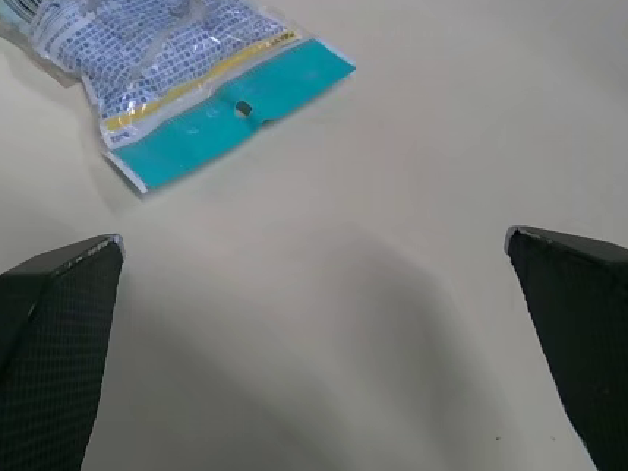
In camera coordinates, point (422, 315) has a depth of 12.5 cm.
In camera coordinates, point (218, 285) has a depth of 12.2 cm.
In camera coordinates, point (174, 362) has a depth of 11.1 cm.
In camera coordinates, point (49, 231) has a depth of 12.4 cm.
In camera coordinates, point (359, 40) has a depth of 17.0 cm.
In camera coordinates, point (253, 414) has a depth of 11.0 cm.
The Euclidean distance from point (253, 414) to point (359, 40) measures 11.2 cm.
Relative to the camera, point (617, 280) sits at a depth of 7.6 cm.
